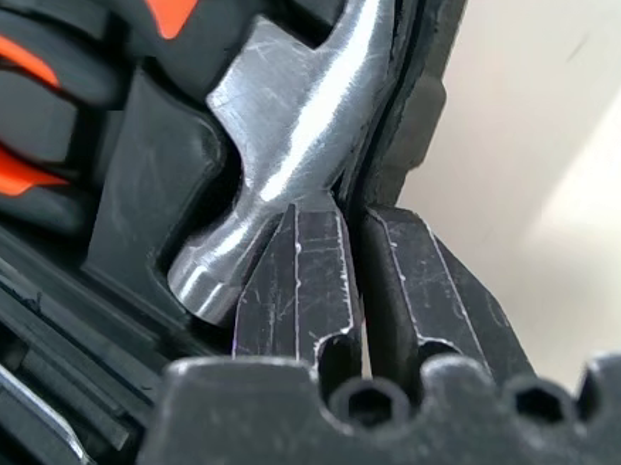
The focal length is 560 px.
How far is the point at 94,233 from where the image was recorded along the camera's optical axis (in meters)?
0.11

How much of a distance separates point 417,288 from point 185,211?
0.05 m

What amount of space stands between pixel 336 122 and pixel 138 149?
1.46 inches

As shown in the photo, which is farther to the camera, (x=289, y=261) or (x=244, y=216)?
(x=244, y=216)

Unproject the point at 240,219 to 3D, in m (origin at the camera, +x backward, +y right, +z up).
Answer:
(-0.094, -0.011, 0.002)

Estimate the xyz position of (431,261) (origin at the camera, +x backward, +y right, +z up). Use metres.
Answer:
(-0.068, 0.015, -0.003)

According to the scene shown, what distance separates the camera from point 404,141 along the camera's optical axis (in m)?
0.09

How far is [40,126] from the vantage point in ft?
0.35

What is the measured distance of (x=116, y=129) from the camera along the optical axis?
0.347ft

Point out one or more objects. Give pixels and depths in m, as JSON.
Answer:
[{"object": "steel-headed hammer", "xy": [302, 132], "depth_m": 0.086}]

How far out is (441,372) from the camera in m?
0.04

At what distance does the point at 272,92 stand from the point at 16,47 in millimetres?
55

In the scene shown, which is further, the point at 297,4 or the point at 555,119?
the point at 555,119

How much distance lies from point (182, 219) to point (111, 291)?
0.91 inches

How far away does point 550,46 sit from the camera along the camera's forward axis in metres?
0.15

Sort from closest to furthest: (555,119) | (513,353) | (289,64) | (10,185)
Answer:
(513,353) → (289,64) → (10,185) → (555,119)

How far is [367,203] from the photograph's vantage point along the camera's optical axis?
89 millimetres

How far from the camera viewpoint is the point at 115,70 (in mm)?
101
